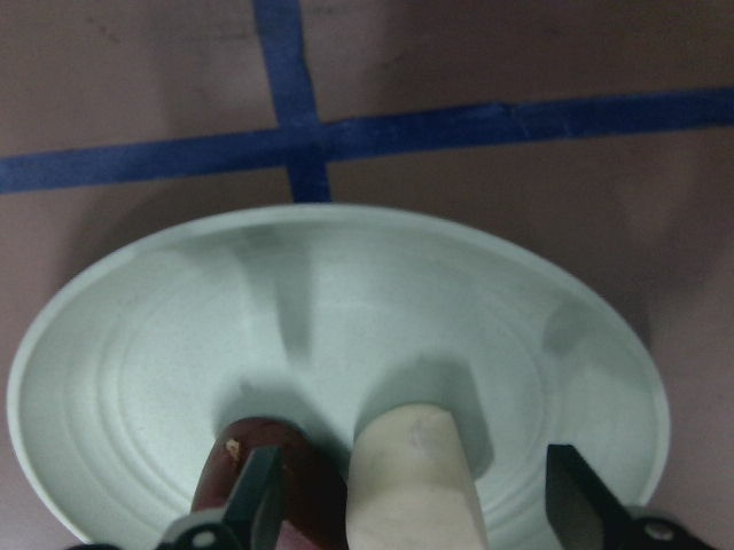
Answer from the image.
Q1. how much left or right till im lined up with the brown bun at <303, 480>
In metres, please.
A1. left 0.034 metres

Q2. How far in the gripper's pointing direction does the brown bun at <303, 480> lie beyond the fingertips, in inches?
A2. about 0.4 inches

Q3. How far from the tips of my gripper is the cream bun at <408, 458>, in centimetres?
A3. about 0.5 centimetres

